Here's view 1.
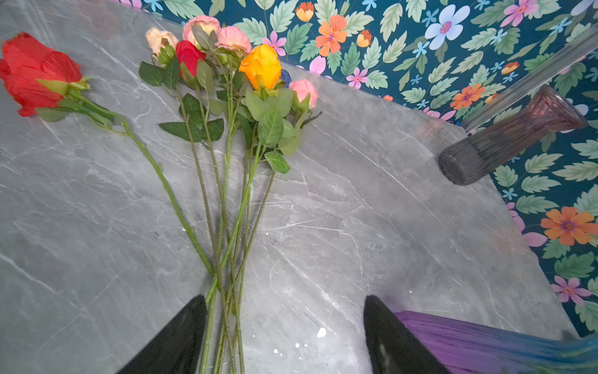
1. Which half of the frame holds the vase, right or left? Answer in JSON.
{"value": "right"}
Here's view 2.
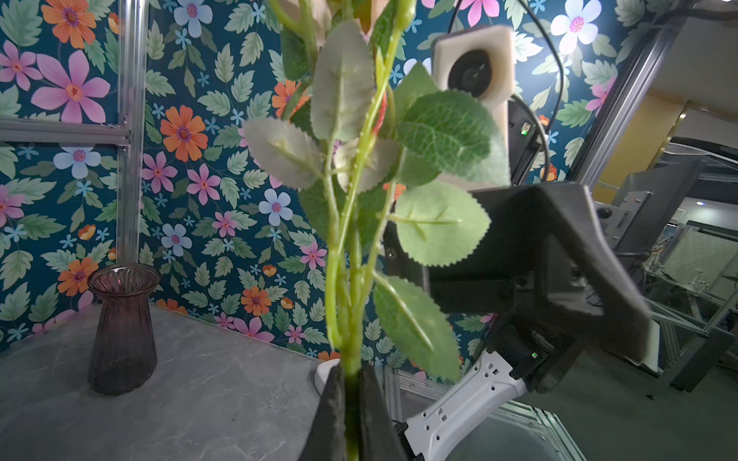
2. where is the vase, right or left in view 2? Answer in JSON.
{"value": "left"}
